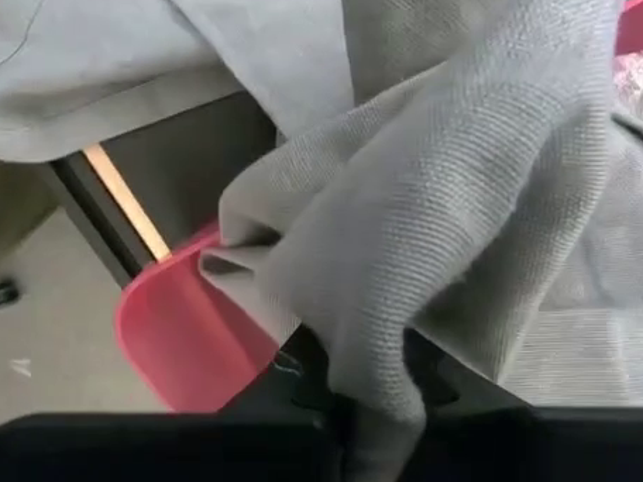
Going straight from point (x=16, y=377) to the grey towel located at (x=384, y=364) covers 136.6 centimetres.
Comparing point (x=367, y=295) with point (x=381, y=51), the object at greater depth is point (x=381, y=51).
Along the camera's viewing axis, the grey towel located at (x=384, y=364) is 7.0 centimetres out.
Checking point (x=564, y=179) against point (x=16, y=377), the farther from the camera turns out to be point (x=16, y=377).
Comparing point (x=626, y=130) and point (x=127, y=185), the more distant object is point (x=127, y=185).
The scene depth at point (x=78, y=379) is 115.0 centimetres.
The distance of point (x=78, y=379) from point (x=381, y=51) is about 127.2 centimetres.
